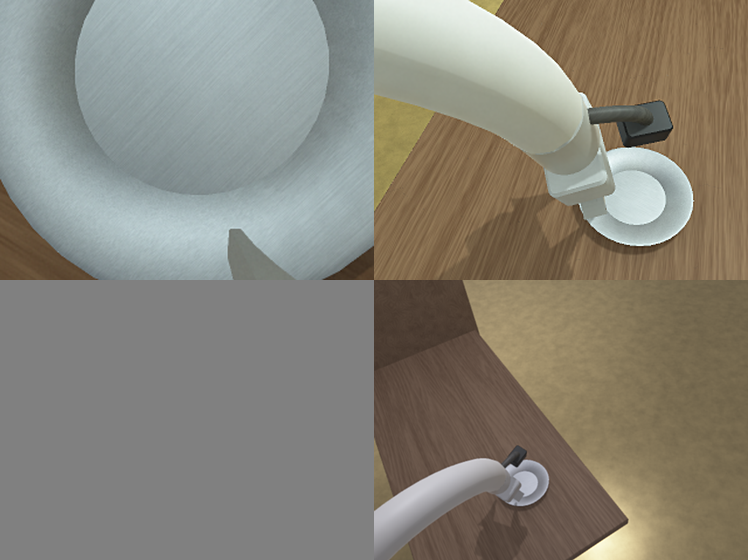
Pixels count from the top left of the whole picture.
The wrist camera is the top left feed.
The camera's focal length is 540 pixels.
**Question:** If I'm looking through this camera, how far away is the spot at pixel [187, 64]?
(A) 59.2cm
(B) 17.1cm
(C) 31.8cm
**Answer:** B

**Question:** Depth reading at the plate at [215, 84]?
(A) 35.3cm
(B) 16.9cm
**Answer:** B

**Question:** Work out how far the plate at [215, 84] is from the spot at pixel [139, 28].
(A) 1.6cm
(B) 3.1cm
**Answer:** B

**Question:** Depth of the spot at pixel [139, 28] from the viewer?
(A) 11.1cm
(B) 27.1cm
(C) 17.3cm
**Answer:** C

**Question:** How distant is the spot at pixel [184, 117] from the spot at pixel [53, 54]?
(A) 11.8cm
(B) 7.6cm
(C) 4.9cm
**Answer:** C

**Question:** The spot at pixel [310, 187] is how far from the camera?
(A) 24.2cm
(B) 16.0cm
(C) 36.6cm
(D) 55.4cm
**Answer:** B

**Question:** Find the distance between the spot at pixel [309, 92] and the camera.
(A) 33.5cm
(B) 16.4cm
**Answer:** B

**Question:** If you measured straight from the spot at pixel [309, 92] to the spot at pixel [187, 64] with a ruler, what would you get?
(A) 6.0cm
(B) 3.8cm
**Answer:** B

